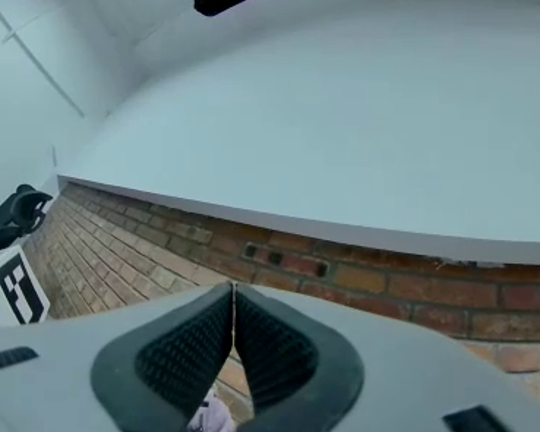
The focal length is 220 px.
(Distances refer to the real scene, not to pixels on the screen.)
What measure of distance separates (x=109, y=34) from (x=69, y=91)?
952 millimetres

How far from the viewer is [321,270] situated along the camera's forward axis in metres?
0.527

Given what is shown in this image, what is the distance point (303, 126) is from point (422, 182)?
34.7cm

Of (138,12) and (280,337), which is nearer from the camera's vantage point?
(280,337)

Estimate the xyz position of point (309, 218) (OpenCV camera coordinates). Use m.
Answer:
(0.079, 0.007, 0.449)

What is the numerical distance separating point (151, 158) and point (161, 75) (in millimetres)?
1863

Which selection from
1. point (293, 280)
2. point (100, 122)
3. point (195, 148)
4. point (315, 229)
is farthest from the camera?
point (100, 122)

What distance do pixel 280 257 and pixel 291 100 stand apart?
517 millimetres

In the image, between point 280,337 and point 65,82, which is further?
point 65,82

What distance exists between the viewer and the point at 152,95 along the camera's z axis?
1572 mm

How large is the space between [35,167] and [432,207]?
287.8cm

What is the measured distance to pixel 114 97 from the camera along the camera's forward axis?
6.681ft

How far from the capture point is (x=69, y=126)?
167.2 centimetres

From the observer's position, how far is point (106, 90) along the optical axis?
1.914 meters

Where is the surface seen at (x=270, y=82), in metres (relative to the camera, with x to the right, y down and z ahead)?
(0.015, -0.562, 0.836)

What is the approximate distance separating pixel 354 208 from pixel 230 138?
1.583 feet

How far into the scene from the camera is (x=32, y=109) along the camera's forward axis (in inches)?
50.36

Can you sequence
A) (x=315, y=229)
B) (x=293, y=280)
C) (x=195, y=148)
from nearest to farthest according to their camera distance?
(x=315, y=229) → (x=293, y=280) → (x=195, y=148)

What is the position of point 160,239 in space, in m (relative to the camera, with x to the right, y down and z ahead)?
(-0.406, 0.099, 0.773)

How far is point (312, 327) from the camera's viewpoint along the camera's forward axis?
0.244 feet

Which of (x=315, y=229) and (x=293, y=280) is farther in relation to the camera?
(x=293, y=280)

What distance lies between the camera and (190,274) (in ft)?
2.117

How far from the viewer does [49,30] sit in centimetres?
109.9
